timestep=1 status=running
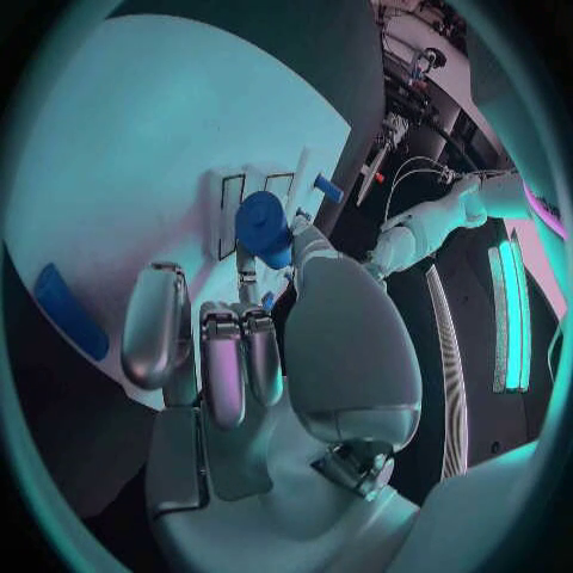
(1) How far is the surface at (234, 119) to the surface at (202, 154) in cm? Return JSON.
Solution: {"value_cm": 3}
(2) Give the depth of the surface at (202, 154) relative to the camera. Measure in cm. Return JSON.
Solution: {"value_cm": 7}
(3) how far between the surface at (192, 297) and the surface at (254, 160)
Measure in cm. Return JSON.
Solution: {"value_cm": 11}
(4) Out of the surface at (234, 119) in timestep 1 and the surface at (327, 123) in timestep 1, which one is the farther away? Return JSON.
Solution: {"value": "surface at (327, 123) in timestep 1"}
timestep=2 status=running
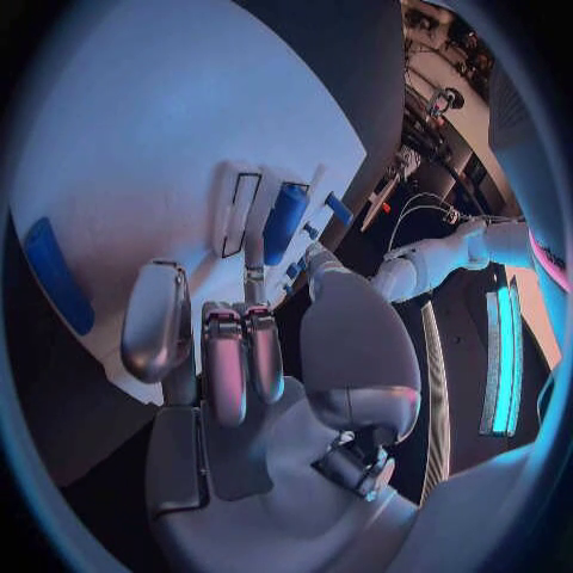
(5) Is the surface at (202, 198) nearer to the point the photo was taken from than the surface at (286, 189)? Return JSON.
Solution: {"value": true}
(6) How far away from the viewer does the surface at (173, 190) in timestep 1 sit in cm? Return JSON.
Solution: {"value_cm": 7}
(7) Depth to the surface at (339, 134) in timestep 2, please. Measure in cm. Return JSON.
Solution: {"value_cm": 14}
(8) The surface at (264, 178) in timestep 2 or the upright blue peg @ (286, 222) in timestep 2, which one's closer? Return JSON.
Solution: {"value": "surface at (264, 178) in timestep 2"}
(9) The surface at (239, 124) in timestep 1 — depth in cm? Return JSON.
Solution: {"value_cm": 8}
